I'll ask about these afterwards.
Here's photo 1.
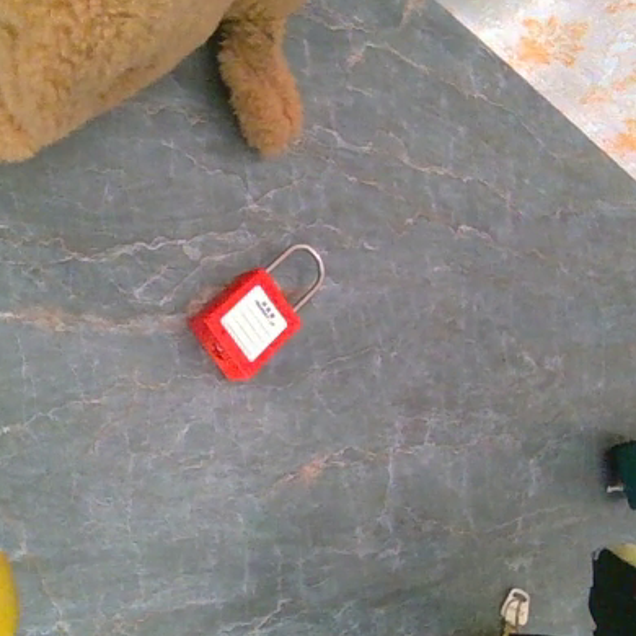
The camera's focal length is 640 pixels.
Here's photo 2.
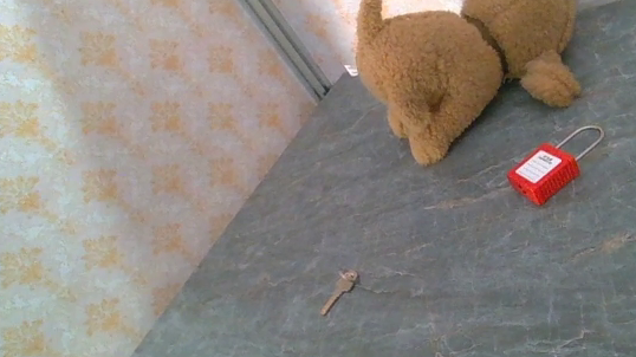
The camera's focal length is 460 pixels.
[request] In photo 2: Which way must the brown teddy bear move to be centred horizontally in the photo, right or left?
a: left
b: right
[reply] a
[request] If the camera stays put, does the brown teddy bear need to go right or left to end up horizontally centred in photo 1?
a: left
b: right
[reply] b
